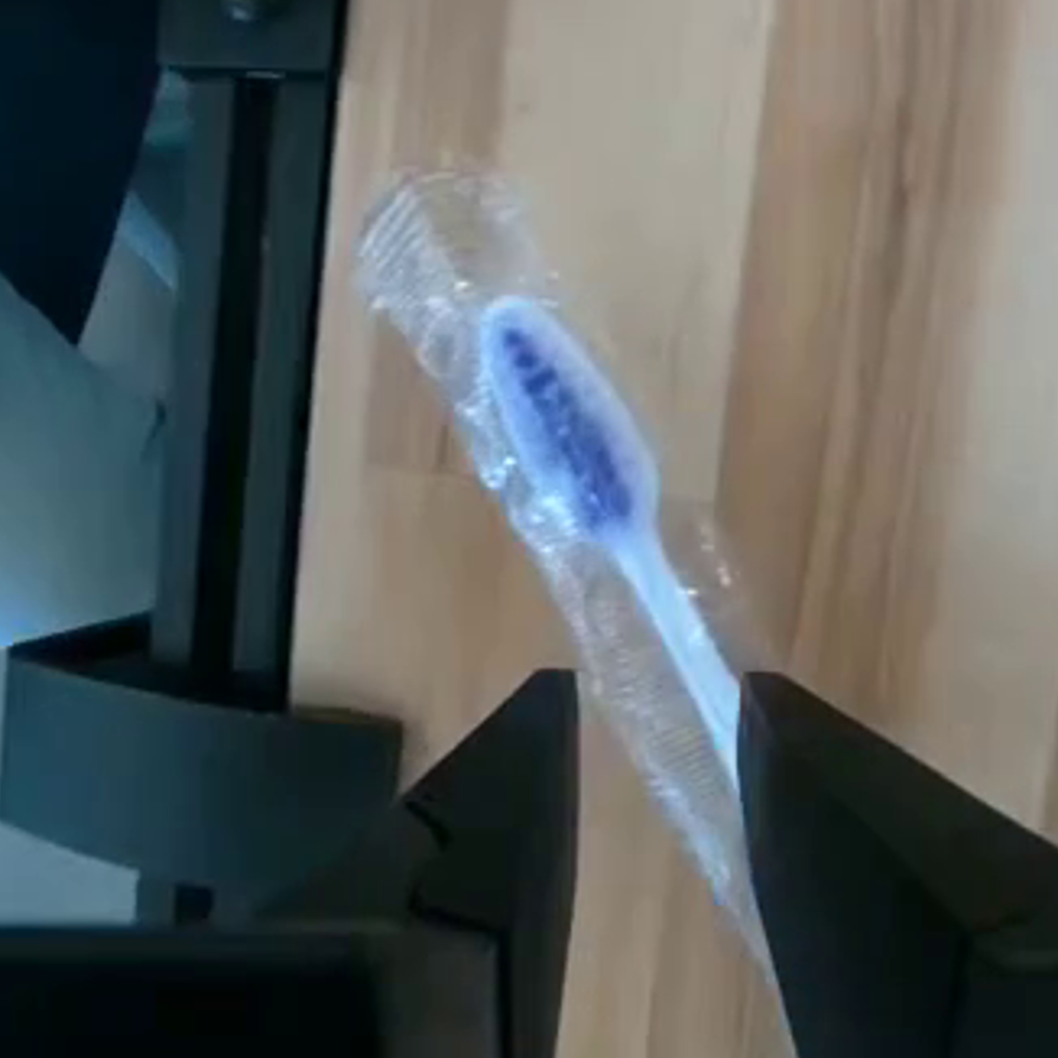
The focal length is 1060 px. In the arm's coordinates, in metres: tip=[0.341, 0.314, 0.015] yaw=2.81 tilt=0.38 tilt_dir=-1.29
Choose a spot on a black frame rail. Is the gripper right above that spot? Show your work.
Black frame rail: at (245, 368)
Where the gripper would land: (679, 675)
Error right in the picture: about -0.059 m
Error up in the picture: about 0.039 m
Picture right, in the arm's axes = (cos(yaw), sin(yaw)) = (cos(2.81), sin(2.81)) = (-0.946, 0.326)
Picture up, in the arm's axes = (-sin(yaw), cos(yaw)) = (-0.326, -0.946)
Move = error right * picture right + error up * picture up = -0.059 * (-0.946, 0.326) + 0.039 * (-0.326, -0.946) = (0.043, -0.056) m
Goal = tip + move = (0.341, 0.314) + (0.043, -0.056) = (0.384, 0.258) m
Length of the move = sqrt(0.043^2 + (-0.056)^2) = 0.071 m
Lined up (within 0.02 m)? 0.071 >= 0.02, so no
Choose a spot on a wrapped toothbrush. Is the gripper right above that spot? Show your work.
Wrapped toothbrush: at (553, 426)
Where the gripper would land: (679, 675)
Error right in the picture: about -0.015 m
Error up in the picture: about 0.030 m
Picture right, in the arm's axes = (cos(yaw), sin(yaw)) = (cos(2.81), sin(2.81)) = (-0.946, 0.326)
Picture up, in the arm's axes = (-sin(yaw), cos(yaw)) = (-0.326, -0.946)
Move = error right * picture right + error up * picture up = -0.015 * (-0.946, 0.326) + 0.030 * (-0.326, -0.946) = (0.004, -0.033) m
Goal = tip + move = (0.341, 0.314) + (0.004, -0.033) = (0.345, 0.281) m
Length of the move = sqrt(0.004^2 + (-0.033)^2) = 0.033 m
Lined up (within 0.02 m)? 0.033 >= 0.02, so no
